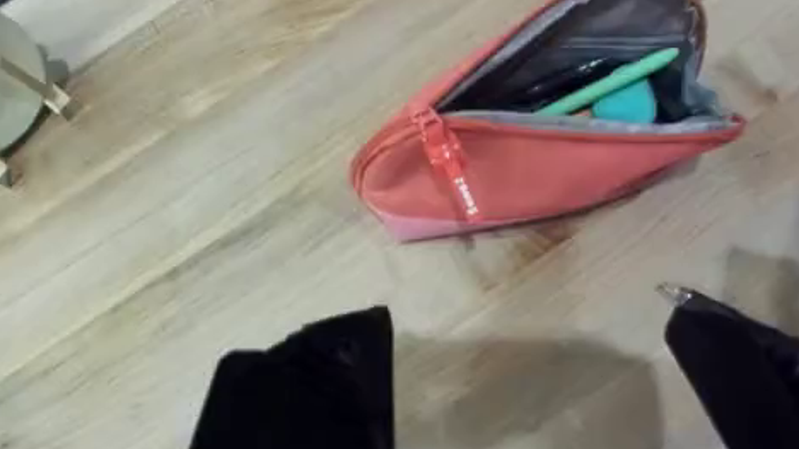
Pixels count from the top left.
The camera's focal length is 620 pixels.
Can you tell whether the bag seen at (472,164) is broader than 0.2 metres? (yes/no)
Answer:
No
